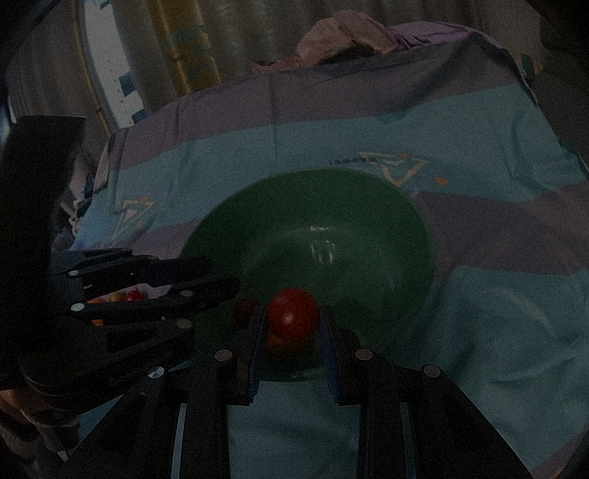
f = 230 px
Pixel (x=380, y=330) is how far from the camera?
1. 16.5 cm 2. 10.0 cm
1
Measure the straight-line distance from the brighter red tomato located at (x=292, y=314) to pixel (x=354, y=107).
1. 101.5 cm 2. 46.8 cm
2
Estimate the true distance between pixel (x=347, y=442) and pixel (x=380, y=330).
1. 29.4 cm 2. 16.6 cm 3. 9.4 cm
3
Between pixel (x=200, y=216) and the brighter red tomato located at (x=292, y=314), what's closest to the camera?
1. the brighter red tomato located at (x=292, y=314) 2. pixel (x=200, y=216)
1
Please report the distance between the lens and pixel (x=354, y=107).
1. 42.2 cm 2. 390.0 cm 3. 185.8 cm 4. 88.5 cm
1
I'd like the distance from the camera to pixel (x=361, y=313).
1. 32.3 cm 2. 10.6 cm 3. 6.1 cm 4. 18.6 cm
4
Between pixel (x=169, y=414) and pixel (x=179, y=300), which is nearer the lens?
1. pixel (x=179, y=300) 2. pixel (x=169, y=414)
2
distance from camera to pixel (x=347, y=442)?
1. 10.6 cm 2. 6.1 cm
1
